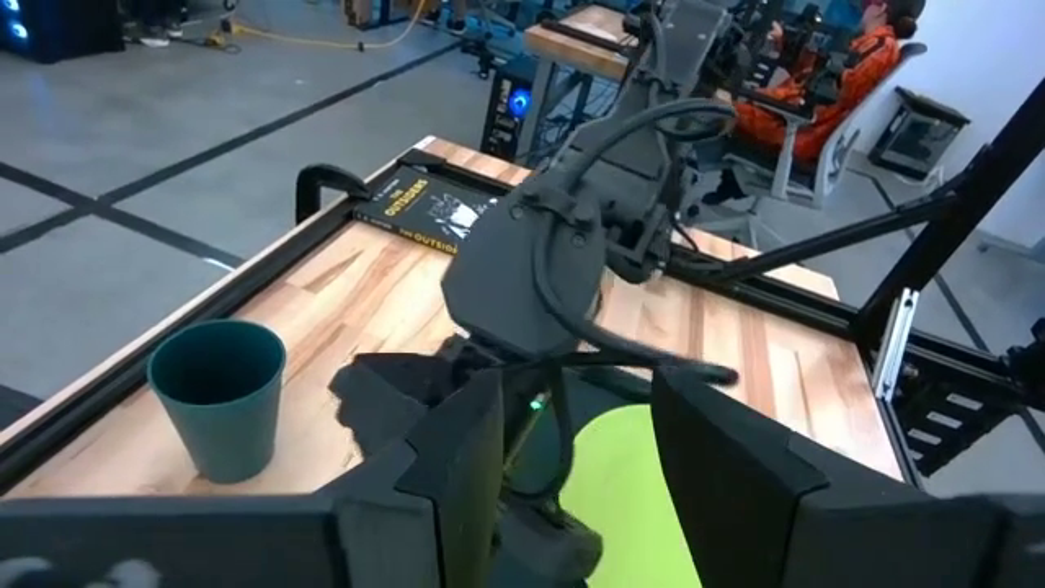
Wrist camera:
[request] A robot reported the black book as the less distant object compared with the dark green cup. Was that report accurate?
[reply] No.
[request] Which side of the dark green cup, right or left in the camera view, faces away from the black book?
[reply] Left.
[request] If a robot cleared objects in order of distance from the camera, farthest first, would the black book be cleared before the dark green cup?
[reply] Yes.
[request] If a sheet were pulled sideways across the picture so it covered the black book before the dark green cup, which side would it come from, left or right?
[reply] Right.
[request] If a banner gradually covered the image from the bottom up, which of the black book or the dark green cup would be hidden first?
[reply] The dark green cup.
[request] If y grows downward from the top of the photo, does the dark green cup have a smaller y than the black book?
[reply] No.
